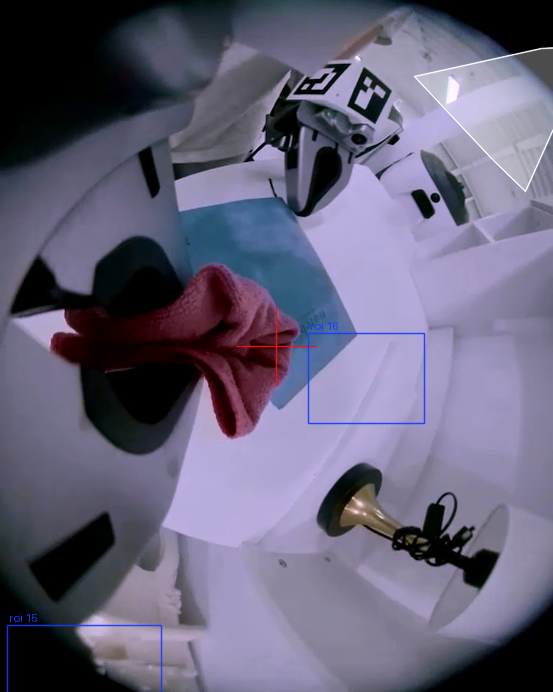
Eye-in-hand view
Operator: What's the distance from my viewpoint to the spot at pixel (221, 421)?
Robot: 94 mm or so.
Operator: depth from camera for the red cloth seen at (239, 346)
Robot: 105 mm, roughly.
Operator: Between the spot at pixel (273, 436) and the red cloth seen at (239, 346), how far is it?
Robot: Best guess: 112 mm.
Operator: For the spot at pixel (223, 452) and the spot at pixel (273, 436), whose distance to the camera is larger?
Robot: I'd go with the spot at pixel (273, 436).
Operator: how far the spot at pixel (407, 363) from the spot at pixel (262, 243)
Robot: 390 mm
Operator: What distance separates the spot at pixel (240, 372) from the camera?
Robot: I'd say 101 mm.
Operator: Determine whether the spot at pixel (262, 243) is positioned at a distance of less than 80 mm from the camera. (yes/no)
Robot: no
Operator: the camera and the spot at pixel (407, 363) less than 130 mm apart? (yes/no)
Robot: no
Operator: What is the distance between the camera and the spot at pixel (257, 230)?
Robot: About 156 mm from the camera.
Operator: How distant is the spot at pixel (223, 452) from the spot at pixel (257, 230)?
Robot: They're about 233 mm apart.
